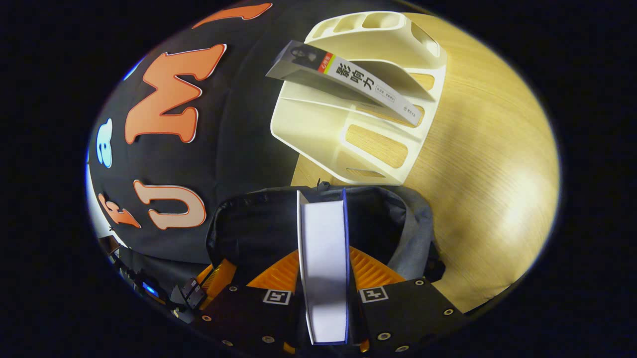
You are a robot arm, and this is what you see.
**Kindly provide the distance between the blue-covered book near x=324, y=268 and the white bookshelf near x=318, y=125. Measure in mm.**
Somewhere around 328 mm.

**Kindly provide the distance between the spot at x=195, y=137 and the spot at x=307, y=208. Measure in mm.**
Somewhere around 458 mm.

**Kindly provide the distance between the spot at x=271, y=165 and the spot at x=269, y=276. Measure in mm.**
Somewhere around 527 mm.

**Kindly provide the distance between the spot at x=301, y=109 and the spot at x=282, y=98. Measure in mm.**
Somewhere around 48 mm.

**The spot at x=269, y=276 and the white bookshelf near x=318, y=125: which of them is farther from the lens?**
That's the white bookshelf near x=318, y=125.

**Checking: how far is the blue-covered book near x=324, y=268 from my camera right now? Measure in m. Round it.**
About 0.10 m from the camera.

